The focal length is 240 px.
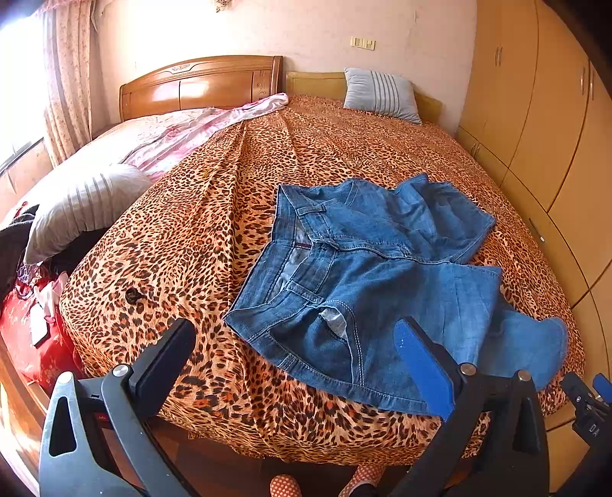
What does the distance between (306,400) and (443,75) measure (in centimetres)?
206.7

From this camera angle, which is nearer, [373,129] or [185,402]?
[185,402]

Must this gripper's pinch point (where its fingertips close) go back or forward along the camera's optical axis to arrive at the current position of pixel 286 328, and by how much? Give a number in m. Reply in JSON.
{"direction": "forward", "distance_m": 0.127}

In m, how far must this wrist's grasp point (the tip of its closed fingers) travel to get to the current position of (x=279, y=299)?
0.176

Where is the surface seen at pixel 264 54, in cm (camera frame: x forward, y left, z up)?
(131.3, 24.0, 149.9)

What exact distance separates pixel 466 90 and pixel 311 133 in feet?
5.191

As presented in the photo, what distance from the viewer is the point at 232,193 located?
1.488 feet

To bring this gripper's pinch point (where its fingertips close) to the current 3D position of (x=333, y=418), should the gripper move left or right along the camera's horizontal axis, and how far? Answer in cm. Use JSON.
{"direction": "right", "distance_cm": 4.1}

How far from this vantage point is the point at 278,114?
956mm

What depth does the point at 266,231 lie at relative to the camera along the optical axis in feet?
1.322

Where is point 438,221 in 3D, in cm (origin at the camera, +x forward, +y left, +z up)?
(44.2, -30.9, 6.5)

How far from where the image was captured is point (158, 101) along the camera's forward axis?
5.144ft

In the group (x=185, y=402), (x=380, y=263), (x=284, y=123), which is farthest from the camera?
(x=284, y=123)

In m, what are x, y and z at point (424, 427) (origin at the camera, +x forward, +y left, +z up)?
(0.190, -0.152, -0.210)

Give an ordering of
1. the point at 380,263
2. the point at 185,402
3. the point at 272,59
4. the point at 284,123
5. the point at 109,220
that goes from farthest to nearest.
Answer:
the point at 272,59, the point at 284,123, the point at 109,220, the point at 380,263, the point at 185,402

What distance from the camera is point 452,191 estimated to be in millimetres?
550

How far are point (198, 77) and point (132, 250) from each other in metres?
1.867

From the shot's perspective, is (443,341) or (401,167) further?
(401,167)

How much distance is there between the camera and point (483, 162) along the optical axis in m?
1.064

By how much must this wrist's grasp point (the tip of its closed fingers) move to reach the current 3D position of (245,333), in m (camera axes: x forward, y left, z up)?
(0.107, 0.054, -0.053)

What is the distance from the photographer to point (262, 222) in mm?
418

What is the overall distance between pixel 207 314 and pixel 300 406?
0.165 m

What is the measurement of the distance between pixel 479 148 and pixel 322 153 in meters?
1.285

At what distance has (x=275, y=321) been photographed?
0.259m

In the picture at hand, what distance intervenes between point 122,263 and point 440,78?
210.0cm

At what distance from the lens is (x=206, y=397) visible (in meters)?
0.216

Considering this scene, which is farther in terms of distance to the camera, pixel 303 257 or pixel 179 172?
pixel 179 172
